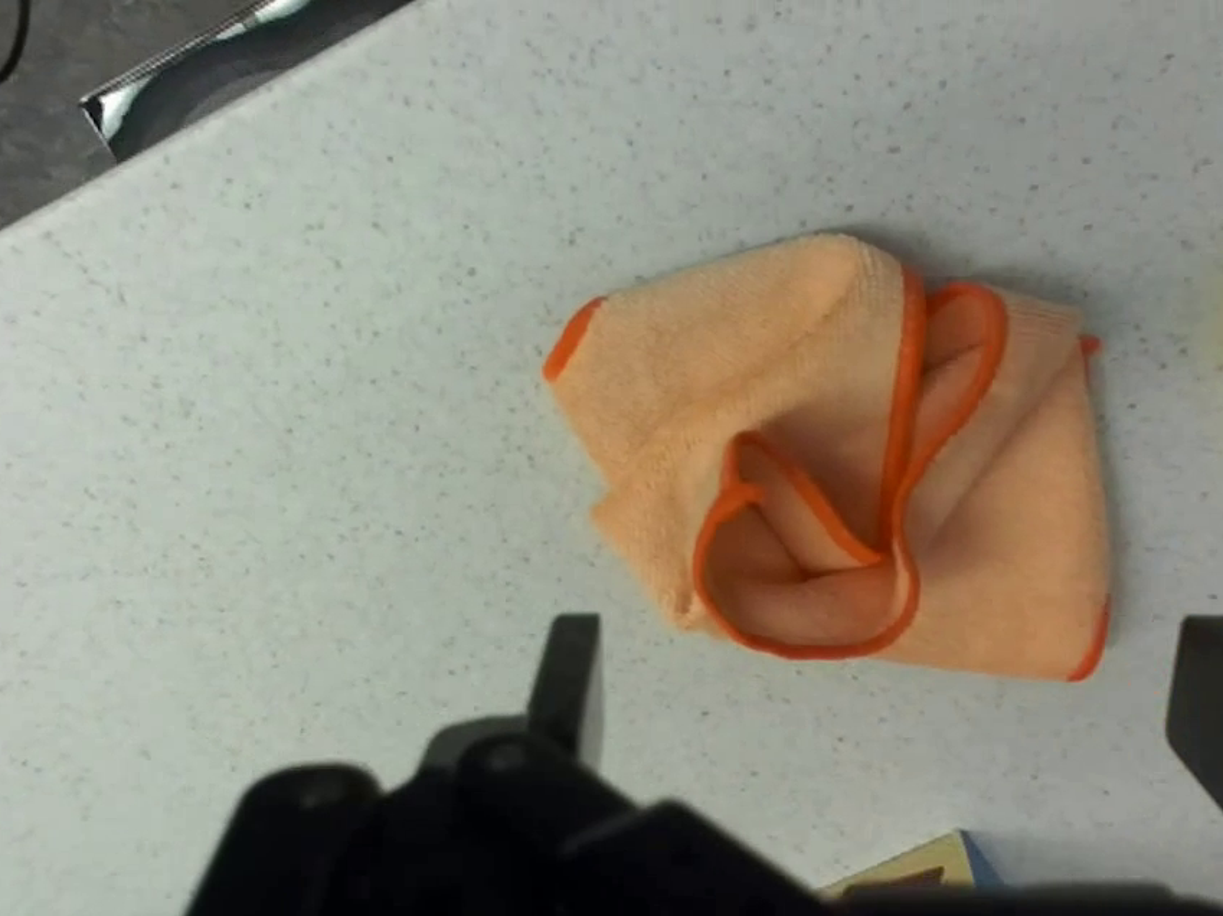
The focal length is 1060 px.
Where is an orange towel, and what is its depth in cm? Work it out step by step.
Pixel: (833, 419)
Opposite edges: (572, 428), (1098, 469)
Span in pixels = √((1098 - 572)² + (469 - 428)²) = 528 px
Actual span ≈ 16.3 cm
Depth = focal length × actual span / span in pixels = 1060 × 16.3 / 528 = 32.7 cm
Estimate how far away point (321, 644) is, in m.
0.383
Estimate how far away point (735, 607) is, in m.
0.300
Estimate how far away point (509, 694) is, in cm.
39.2
